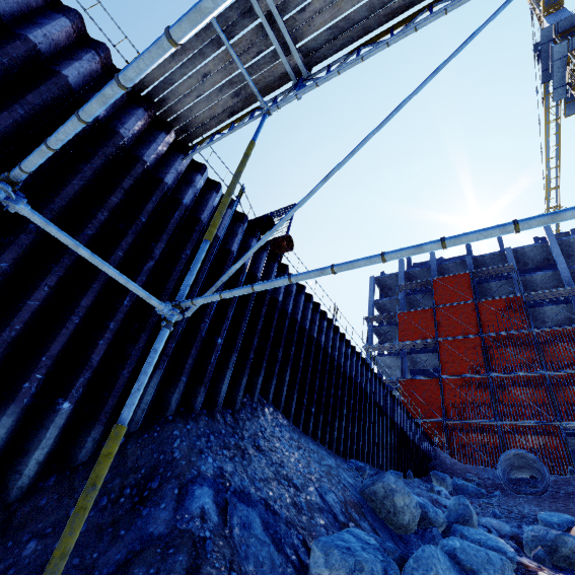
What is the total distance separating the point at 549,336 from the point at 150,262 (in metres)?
33.7

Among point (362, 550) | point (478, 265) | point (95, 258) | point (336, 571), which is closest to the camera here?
point (95, 258)

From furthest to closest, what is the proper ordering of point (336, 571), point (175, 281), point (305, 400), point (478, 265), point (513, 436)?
point (478, 265) → point (513, 436) → point (305, 400) → point (175, 281) → point (336, 571)

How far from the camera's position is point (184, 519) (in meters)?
3.71

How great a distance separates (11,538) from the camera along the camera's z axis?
3231 millimetres

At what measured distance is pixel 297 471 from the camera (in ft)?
19.3

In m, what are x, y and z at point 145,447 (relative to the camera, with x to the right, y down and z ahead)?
(-1.99, 2.25, 4.57)

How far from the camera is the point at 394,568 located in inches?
130

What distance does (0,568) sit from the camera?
2.99 m

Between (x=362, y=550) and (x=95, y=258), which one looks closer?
(x=95, y=258)

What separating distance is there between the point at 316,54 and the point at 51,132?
13.4 ft

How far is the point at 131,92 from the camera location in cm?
597

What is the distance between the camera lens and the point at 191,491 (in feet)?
13.4

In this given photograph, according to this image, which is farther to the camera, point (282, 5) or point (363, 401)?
point (363, 401)

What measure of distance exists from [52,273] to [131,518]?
313cm

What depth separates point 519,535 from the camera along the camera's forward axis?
10.9 metres

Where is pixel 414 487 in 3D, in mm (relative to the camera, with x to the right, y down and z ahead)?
(4717, 7441, 12015)

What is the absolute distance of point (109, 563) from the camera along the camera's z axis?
3.20 meters

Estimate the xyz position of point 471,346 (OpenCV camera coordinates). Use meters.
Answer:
(17.44, 5.61, 30.68)

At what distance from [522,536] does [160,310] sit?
573 inches

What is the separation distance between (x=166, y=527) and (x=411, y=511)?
4966 millimetres

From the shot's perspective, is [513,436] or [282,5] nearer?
[282,5]

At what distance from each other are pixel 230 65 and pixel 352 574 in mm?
7071
